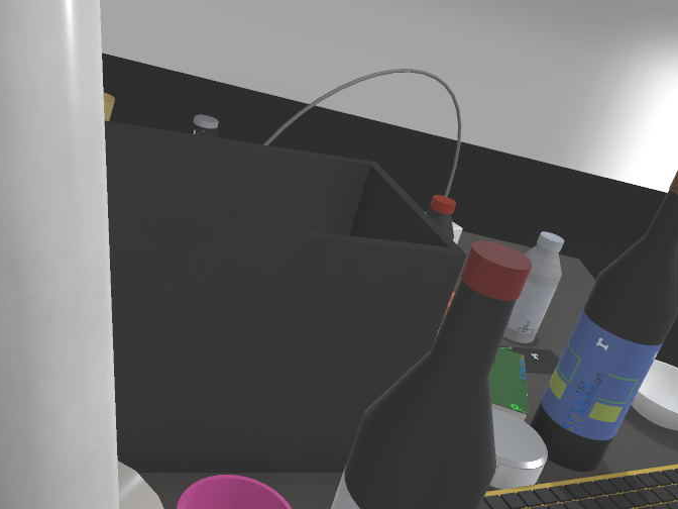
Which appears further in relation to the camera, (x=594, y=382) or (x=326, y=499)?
(x=594, y=382)

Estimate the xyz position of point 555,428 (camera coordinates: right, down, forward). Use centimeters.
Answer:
(21.2, 17.1, 75.9)

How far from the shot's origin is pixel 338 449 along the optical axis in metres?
0.65

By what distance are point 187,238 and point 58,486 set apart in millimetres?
230

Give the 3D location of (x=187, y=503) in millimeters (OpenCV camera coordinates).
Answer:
(-91, 149, 449)

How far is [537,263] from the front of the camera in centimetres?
95.3

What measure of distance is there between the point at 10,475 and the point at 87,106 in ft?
0.51

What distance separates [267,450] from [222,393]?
7.6 cm

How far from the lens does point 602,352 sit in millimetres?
716

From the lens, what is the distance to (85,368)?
30.2 centimetres

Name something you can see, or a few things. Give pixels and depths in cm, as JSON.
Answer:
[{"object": "bottle", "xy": [536, 289], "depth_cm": 95.7}]

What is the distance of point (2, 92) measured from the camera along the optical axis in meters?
0.25

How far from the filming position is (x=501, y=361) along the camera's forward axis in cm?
85.2

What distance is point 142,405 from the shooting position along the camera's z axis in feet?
1.85

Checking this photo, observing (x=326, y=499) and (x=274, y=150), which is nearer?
(x=326, y=499)

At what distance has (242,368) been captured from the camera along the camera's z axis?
57.7 cm

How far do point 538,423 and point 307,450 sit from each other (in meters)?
0.27
